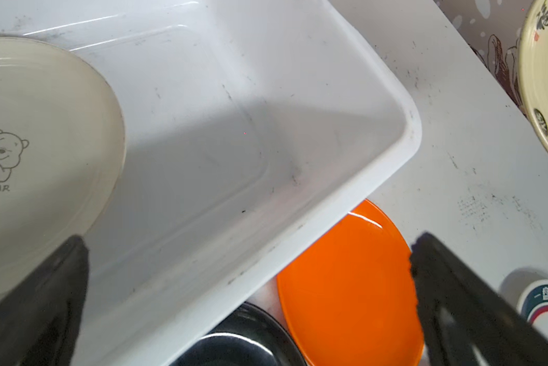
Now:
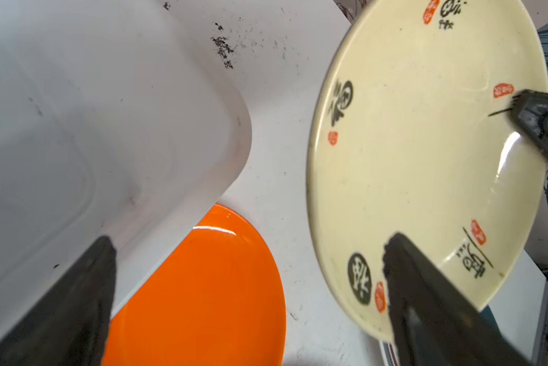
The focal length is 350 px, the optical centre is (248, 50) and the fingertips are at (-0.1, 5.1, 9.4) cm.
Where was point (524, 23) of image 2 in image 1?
out of view
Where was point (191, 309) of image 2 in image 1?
[344, 280]
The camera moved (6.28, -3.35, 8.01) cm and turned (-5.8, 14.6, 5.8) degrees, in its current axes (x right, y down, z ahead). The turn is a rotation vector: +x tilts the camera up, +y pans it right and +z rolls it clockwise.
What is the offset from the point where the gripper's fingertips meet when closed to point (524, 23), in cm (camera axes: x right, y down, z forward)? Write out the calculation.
Match in image 1: out of view, so can't triangulate
Estimated depth ≈ 16.8 cm
Right of the camera = (x - centre x) × depth / focal length = (524 - 248) × 16.8 / 350 = 13.2 cm
Down from the camera = (y - centre y) × depth / focal length = (23 - 50) × 16.8 / 350 = -1.3 cm
From the fingertips = (right, down, depth) - fingertips = (13.2, -1.3, 16.8) - (-0.1, 5.1, 9.4) = (13.3, -6.4, 7.4) cm
If I closed now, would that point be between the fingertips? no
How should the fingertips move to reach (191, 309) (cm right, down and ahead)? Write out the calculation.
Match in image 1: (344, 280)
Lens distortion: small
Without the rotation = (344, 280) rotated by (5.8, -14.6, -5.8) degrees = (269, 219)
Parallax in y = 219 - 309 = -90 px
Pixels from centre = 219 - 50 = 169 px
Depth = (focal length × move down - pixels from centre × move ahead) / parallax = (350 × (-3.35) - 169 × 8.01) / (-90) = (-1172.5 - 1353.69) / (-90) = -2526.19 / (-90) = 28.1 cm
Right of the camera ≈ -4.6 cm
Down from the camera ≈ 19.5 cm
From the fingertips = (right, down, depth) - fingertips = (-4.6, 19.5, 28.1) - (-0.1, 5.1, 9.4) = (-4.5, 14.4, 18.7) cm
If I closed now, would that point be between the fingertips? no
